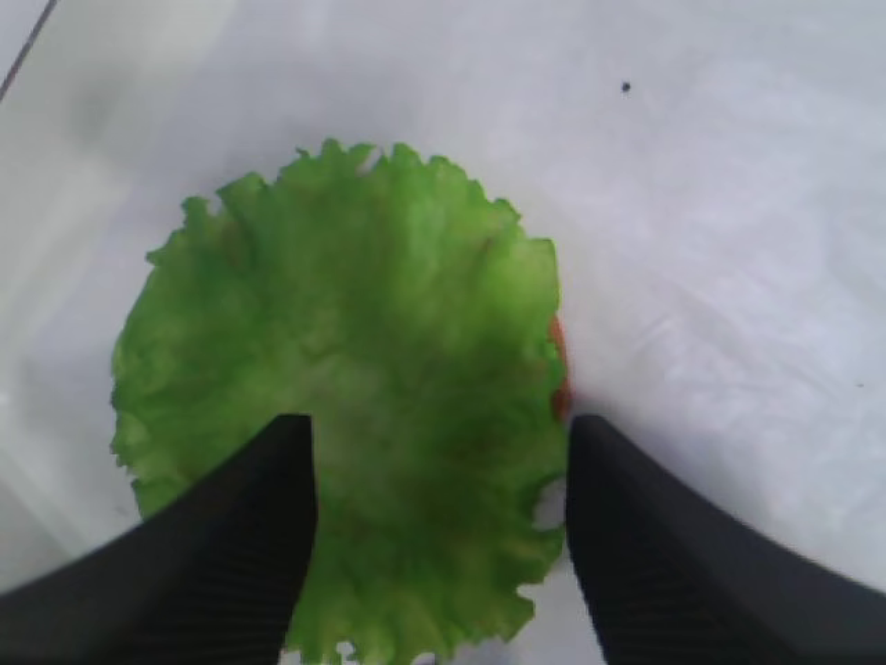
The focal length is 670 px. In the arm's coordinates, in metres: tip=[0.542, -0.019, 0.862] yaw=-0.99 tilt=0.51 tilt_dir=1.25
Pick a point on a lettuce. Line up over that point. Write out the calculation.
Lettuce: pixel (374, 298)
Going straight down, the gripper lands at: (477, 431)
Error right in the image ≈ -0.024 m
Error up in the image ≈ 0.028 m
Image right, in the arm's axes = (cos(yaw), sin(yaw)) = (cos(-0.99), sin(-0.99)) = (0.549, -0.836)
Image up, in the arm's axes = (-sin(yaw), cos(yaw)) = (0.836, 0.549)
Move = error right × image right + error up × image up = -0.024 × (0.549, -0.836) + 0.028 × (0.836, 0.549) = (0.010, 0.035) m
New position = tip + move = (0.542, -0.019) + (0.010, 0.035) = (0.552, 0.016) m
Length of the move = √(0.010² + 0.035²) = 0.036 m
Lined up before the move (within 0.02 m)? 0.036 ≥ 0.02, so no
